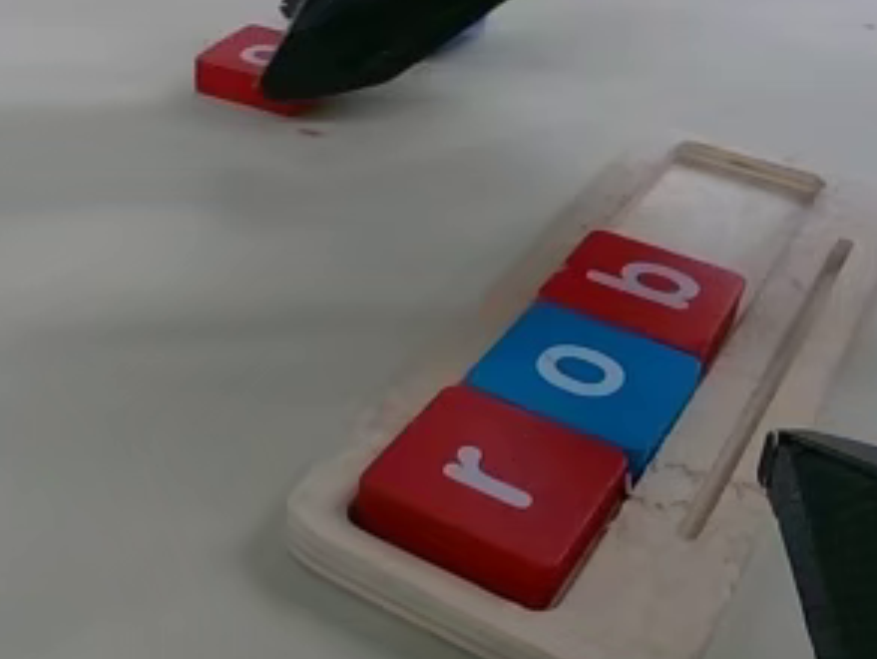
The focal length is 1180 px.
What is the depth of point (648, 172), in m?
0.284
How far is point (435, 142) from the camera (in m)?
0.296
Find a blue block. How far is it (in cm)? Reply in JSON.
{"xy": [609, 384], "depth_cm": 20.1}
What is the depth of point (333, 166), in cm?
28.2
